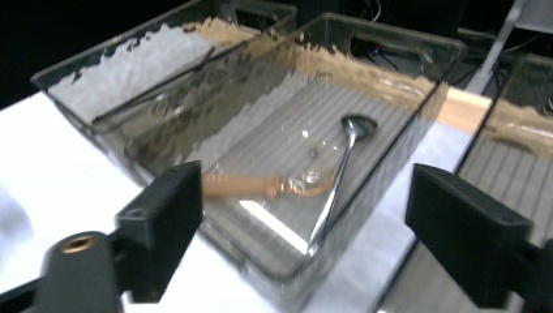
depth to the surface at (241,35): 428 mm
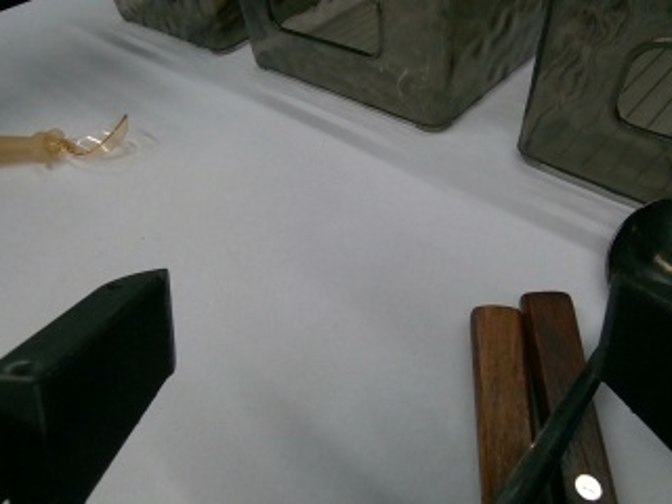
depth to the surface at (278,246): 192 mm
